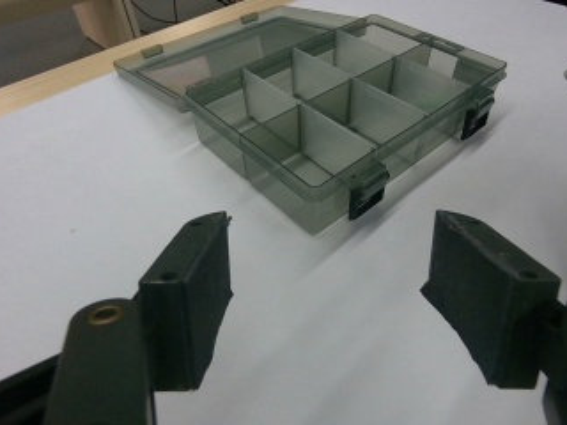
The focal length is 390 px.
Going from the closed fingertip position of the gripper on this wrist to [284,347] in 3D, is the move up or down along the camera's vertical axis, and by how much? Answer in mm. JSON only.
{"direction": "down", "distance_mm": 57}

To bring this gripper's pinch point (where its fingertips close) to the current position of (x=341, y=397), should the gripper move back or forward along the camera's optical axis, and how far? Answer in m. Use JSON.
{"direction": "forward", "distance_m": 0.053}

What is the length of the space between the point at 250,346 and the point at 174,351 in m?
0.12

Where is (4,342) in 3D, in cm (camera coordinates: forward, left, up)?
(19.1, 13.5, -6.3)

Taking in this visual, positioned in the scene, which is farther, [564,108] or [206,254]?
[564,108]

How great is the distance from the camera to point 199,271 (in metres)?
0.08

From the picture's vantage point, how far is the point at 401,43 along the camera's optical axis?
0.32 metres

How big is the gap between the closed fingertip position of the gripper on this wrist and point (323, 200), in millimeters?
96

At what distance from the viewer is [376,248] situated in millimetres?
219

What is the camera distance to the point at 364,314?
19.2 cm

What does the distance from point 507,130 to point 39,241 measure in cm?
33.4

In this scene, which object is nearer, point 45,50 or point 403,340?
point 403,340

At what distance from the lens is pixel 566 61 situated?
360 millimetres

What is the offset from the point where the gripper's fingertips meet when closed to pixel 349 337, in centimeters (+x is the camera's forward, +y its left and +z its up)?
(7.1, -1.7, -5.3)

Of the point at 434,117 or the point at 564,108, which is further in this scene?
the point at 564,108

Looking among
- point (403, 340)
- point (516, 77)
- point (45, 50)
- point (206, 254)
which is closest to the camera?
point (206, 254)

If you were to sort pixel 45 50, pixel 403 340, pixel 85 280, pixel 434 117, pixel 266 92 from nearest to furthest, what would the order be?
pixel 403 340
pixel 85 280
pixel 434 117
pixel 266 92
pixel 45 50

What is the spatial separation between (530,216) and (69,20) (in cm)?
261.4

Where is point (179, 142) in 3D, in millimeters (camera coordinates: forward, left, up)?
(294, 78, 53)

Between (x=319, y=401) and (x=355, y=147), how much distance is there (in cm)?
13.8

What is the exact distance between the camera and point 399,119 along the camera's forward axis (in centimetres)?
25.2

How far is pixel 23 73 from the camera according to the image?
1808 mm

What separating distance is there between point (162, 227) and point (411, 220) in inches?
6.00

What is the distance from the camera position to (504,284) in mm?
70

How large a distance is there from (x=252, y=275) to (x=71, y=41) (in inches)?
90.44

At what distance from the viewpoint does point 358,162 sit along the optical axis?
0.21 meters

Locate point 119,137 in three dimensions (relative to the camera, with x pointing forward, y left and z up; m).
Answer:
(0.301, 0.126, 0.058)
